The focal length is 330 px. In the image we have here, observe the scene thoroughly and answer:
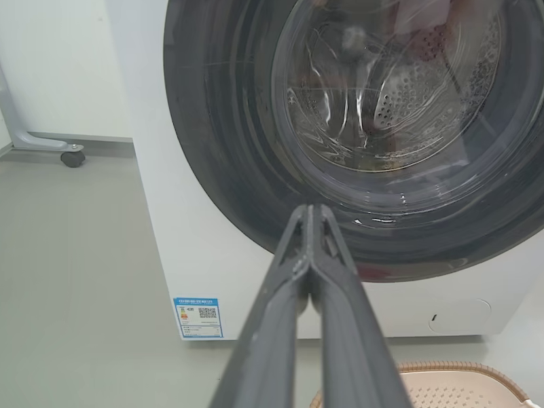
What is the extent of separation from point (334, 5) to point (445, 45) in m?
0.136

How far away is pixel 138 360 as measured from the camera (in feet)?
1.926

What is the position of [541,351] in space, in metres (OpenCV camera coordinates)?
(0.506, 0.282, 0.582)

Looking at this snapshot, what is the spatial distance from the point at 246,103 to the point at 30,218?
2.636 ft

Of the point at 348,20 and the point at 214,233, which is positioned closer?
the point at 348,20

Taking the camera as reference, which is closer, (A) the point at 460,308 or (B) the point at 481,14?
(B) the point at 481,14

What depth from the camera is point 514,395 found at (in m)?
0.399

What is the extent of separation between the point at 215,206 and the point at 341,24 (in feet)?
0.809

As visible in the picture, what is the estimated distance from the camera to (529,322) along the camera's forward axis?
0.636 meters

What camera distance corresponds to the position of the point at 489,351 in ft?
1.925

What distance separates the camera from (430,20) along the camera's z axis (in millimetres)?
318

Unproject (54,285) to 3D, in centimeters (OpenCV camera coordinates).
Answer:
(-43.5, 16.3, 71.6)

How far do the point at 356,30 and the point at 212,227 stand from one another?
28.3 cm

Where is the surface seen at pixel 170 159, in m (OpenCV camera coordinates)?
(-0.110, -0.049, 0.376)

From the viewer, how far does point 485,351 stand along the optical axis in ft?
1.925

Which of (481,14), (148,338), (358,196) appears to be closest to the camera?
(481,14)

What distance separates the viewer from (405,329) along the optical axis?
1.860 ft

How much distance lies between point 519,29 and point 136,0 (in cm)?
36.7

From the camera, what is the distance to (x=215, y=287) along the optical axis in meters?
0.496

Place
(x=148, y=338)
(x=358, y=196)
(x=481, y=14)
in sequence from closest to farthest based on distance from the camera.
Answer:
1. (x=481, y=14)
2. (x=358, y=196)
3. (x=148, y=338)

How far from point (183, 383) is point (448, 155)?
20.58 inches

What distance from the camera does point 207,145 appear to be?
1.131ft

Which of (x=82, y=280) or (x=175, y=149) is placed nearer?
(x=175, y=149)
